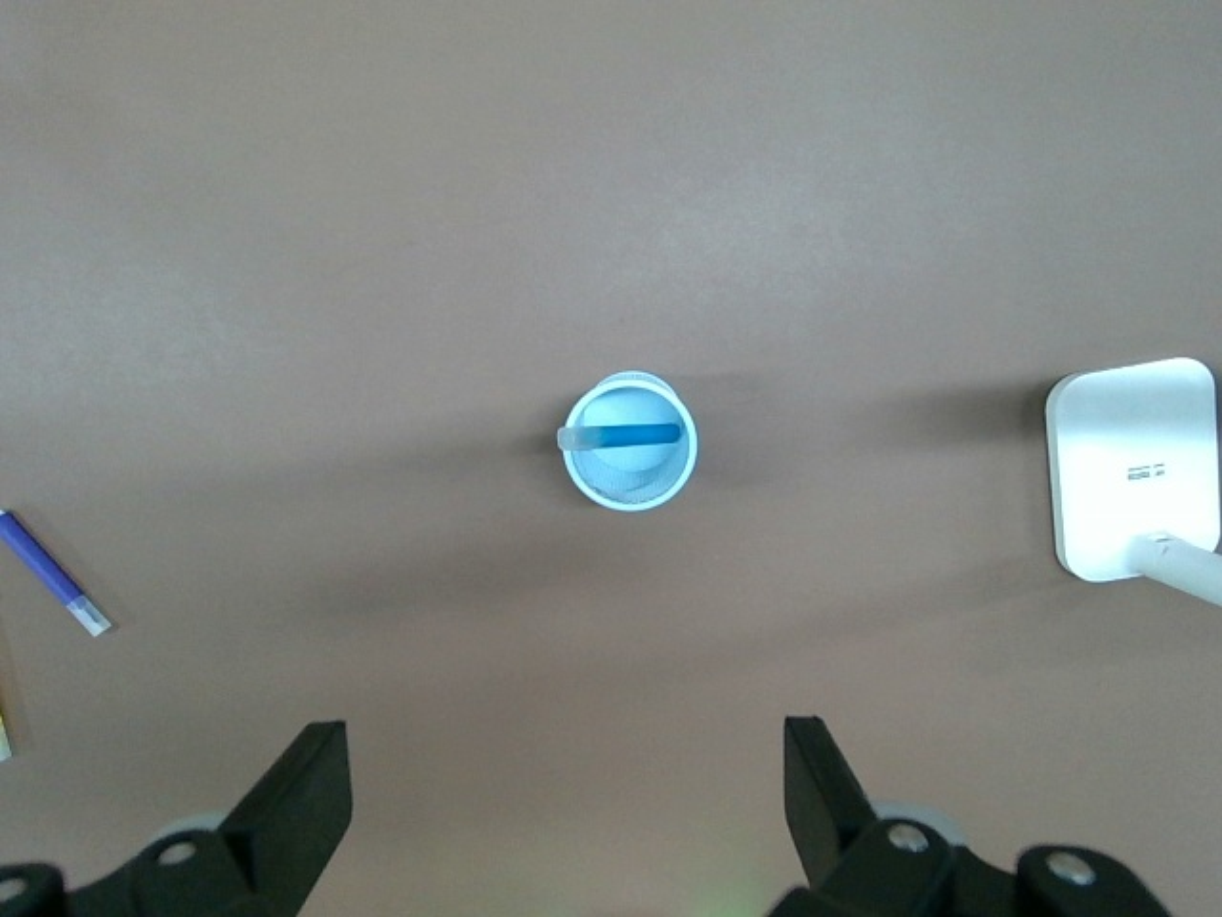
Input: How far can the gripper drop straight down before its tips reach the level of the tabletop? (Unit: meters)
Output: 0.436
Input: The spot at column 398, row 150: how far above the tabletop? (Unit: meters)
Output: 0.000
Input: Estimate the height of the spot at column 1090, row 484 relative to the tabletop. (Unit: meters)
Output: 0.015
